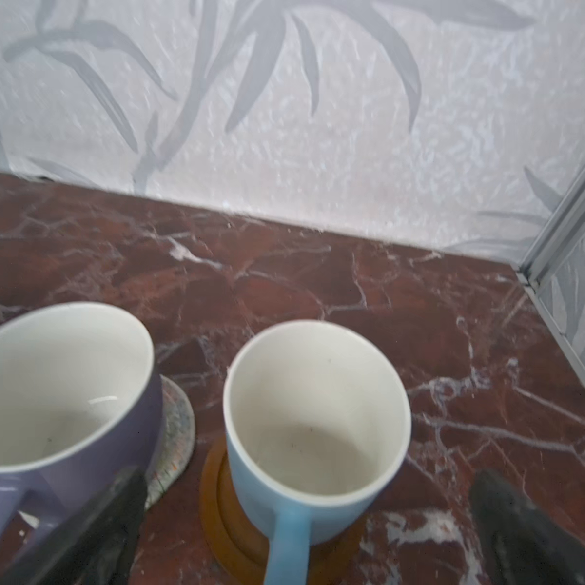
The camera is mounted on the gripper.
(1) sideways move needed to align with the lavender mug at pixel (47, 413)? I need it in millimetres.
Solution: Left 157 mm.
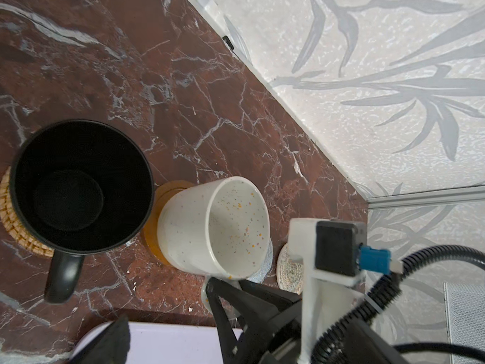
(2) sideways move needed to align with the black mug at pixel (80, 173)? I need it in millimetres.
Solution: Left 157 mm.
